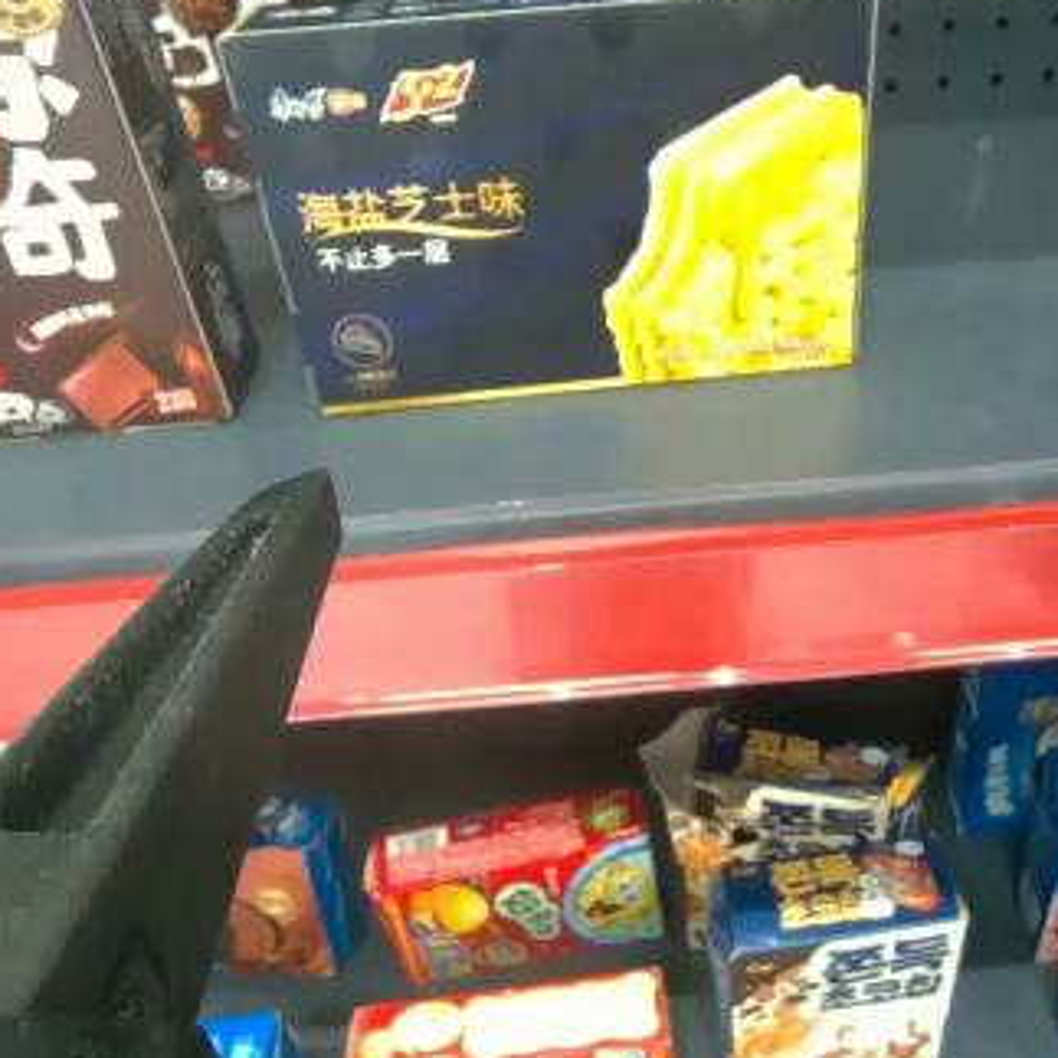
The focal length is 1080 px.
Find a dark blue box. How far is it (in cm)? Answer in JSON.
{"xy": [587, 191], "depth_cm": 26.8}
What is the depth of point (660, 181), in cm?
26.8
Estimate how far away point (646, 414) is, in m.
0.29
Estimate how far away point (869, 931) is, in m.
0.46
